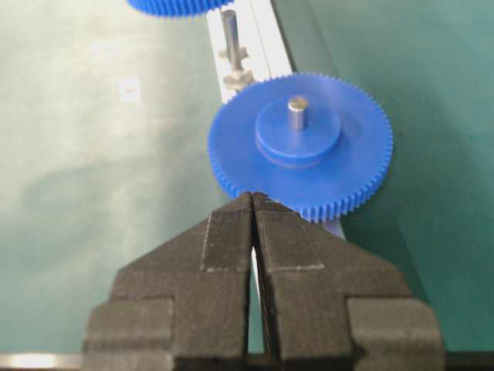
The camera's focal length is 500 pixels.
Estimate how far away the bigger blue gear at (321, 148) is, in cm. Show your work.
True size ≈ 11.8 cm
Edges: (215, 117), (387, 168)
Size in the image = √((387 − 215)² + (168 − 117)²) = 179 px
Distance from the camera = focal length × true size / size in the image = 500 × 11.8 / 179 = 33.0 cm
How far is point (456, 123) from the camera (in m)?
0.378
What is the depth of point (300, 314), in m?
0.084
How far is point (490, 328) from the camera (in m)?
0.288
